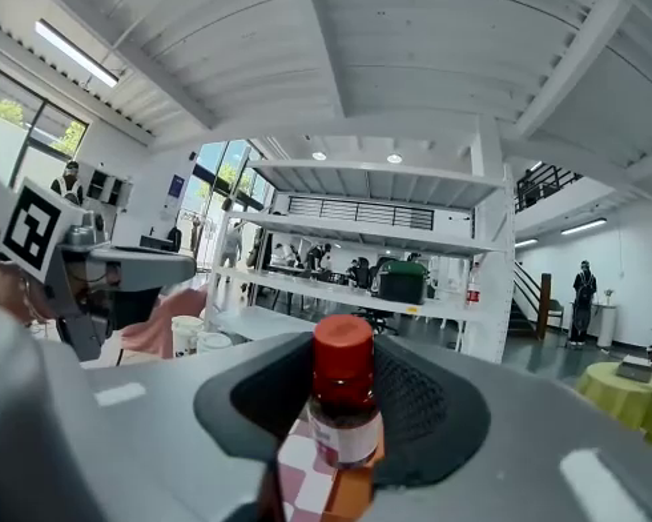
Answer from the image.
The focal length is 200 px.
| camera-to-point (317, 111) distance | 188 cm |
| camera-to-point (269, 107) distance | 200 cm |
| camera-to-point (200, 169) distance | 445 cm |
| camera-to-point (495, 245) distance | 94 cm |
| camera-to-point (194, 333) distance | 48 cm |
